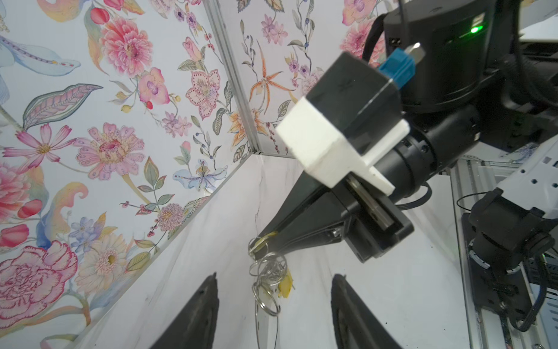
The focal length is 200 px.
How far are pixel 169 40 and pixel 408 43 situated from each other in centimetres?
70.3

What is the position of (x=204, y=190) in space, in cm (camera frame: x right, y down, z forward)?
(-29.5, 5.9, 79.5)

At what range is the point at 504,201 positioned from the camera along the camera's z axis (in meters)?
0.33

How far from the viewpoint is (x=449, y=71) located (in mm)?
130

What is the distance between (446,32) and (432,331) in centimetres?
42.5

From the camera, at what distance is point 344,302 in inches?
3.11

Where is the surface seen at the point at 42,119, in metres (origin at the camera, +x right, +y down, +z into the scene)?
(-0.495, -0.108, 0.412)

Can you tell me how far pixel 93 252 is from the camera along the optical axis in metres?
0.51

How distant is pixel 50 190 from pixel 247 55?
0.67m

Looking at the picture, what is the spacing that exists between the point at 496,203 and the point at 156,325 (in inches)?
27.08

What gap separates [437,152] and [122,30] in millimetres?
708

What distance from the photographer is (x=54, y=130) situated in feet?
1.41

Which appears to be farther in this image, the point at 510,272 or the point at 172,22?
the point at 172,22

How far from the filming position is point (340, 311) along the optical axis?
0.276 ft

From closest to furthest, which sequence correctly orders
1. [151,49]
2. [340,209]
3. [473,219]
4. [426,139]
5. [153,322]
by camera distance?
[340,209] < [426,139] < [473,219] < [153,322] < [151,49]

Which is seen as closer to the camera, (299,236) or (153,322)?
(299,236)

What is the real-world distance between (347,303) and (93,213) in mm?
657

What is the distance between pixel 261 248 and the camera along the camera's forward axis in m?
0.16

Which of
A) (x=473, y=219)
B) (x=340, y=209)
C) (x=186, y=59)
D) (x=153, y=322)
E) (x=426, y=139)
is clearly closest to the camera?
(x=340, y=209)

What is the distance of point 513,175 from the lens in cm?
32.1

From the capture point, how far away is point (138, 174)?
0.59 metres

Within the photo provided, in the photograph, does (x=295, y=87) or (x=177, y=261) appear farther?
(x=295, y=87)

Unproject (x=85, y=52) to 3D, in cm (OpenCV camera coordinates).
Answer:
(-44.6, -26.1, 45.2)
